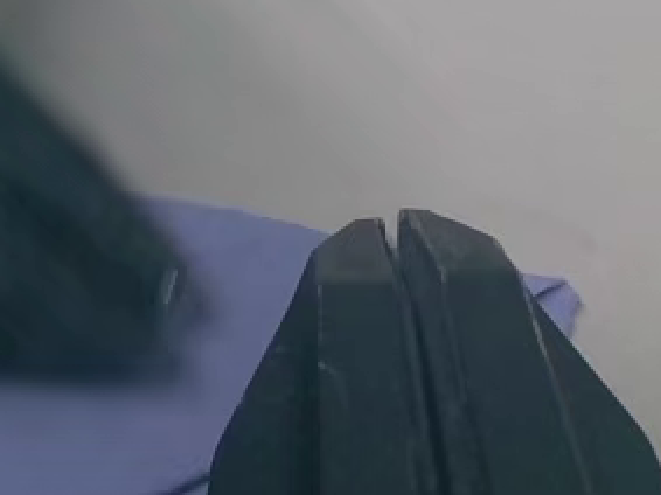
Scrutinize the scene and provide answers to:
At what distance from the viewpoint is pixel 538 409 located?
0.218 feet

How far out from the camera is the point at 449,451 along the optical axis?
0.210ft

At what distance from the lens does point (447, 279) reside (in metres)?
0.075

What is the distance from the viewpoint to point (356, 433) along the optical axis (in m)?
0.064

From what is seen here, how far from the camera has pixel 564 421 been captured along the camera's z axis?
2.61 inches

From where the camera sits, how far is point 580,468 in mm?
64

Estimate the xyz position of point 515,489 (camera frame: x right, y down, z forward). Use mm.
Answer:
(12, 15, 61)

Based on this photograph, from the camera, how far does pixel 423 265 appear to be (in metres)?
0.078

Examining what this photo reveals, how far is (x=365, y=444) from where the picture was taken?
0.064 metres

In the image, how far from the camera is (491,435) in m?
0.064
